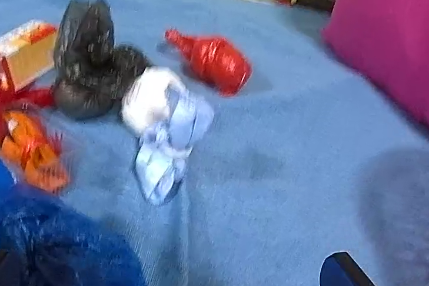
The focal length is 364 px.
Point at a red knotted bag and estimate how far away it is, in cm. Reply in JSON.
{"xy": [214, 61], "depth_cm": 38.6}
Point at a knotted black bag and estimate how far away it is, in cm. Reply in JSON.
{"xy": [91, 72], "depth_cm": 30.3}
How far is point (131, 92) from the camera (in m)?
0.298
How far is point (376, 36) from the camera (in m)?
0.430
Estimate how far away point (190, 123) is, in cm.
27.1
